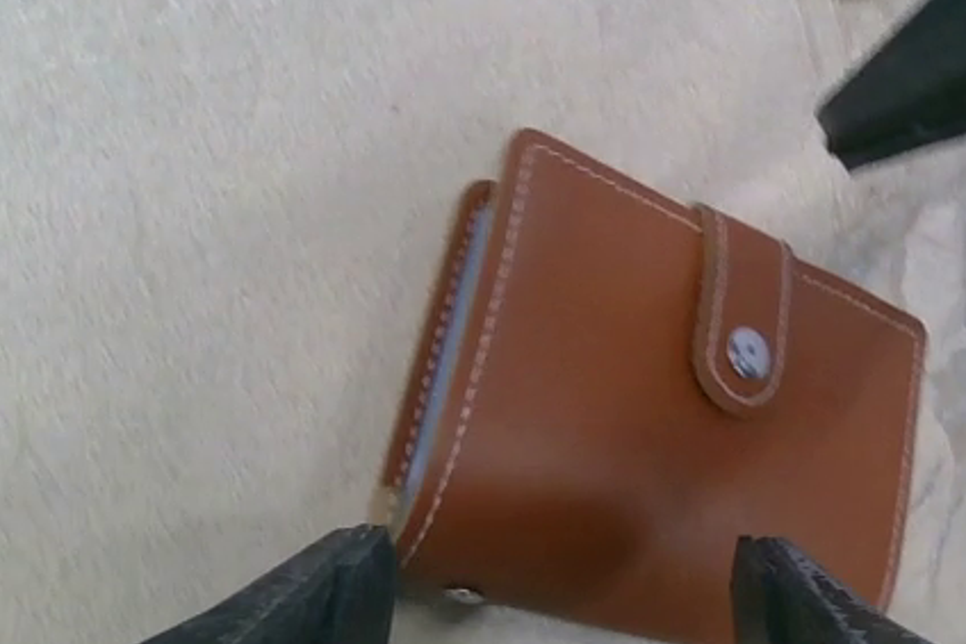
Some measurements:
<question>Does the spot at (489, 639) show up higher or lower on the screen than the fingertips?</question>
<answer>lower</answer>
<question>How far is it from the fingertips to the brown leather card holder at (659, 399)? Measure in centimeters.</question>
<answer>3.7 cm</answer>
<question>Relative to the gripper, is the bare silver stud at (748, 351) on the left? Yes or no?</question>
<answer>no</answer>
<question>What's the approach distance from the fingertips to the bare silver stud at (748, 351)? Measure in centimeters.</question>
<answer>4.4 cm</answer>
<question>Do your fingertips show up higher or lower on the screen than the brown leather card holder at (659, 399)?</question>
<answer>lower</answer>
